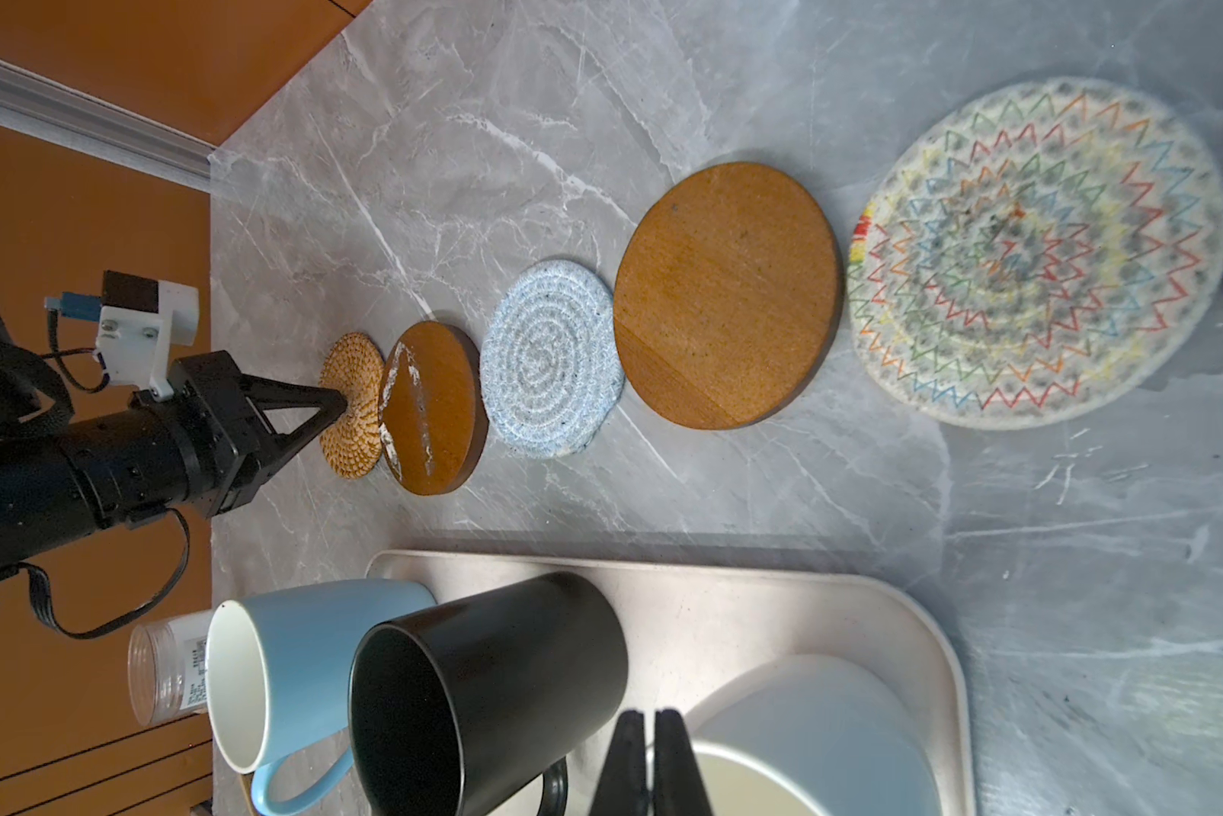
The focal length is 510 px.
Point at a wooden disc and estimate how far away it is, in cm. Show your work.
Pixel: (729, 268)
Edges: (727, 164), (727, 428)
Span in the image = 428 − 164 = 264 px
Physical span ≈ 10.7 cm
Depth = focal length × physical span / span in the image = 510 × 10.7 / 264 = 20.7 cm
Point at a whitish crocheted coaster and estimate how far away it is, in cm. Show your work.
Pixel: (551, 360)
Edges: (534, 266), (564, 455)
Span in the image = √((564 − 534)² + (455 − 266)²) = 191 px
Physical span ≈ 10.4 cm
Depth = focal length × physical span / span in the image = 510 × 10.4 / 191 = 27.8 cm
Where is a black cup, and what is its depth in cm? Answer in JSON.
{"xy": [485, 681], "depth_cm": 19.4}
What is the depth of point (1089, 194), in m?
0.160
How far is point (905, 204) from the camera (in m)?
0.188
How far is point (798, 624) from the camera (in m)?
0.210
